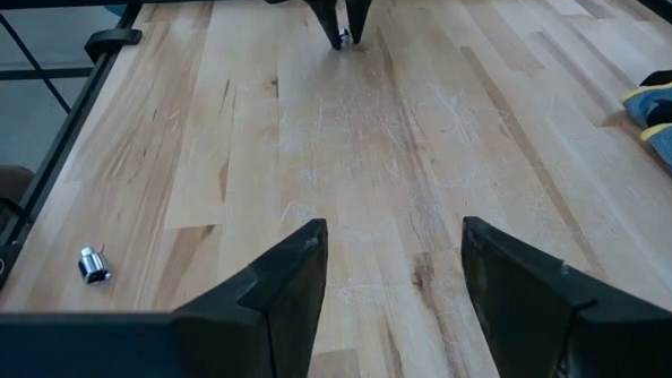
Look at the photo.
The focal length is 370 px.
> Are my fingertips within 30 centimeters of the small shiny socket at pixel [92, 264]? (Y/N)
Y
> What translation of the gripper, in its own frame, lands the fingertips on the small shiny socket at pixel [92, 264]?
left by 19.5 centimeters, down by 9.0 centimeters and forward by 11.6 centimeters
